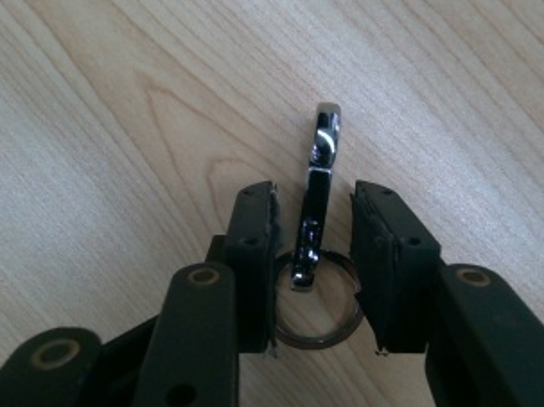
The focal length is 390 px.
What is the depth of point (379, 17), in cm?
11.2
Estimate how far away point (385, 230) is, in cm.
7.5
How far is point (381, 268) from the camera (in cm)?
7.6
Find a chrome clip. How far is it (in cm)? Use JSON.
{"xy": [316, 192], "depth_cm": 9.0}
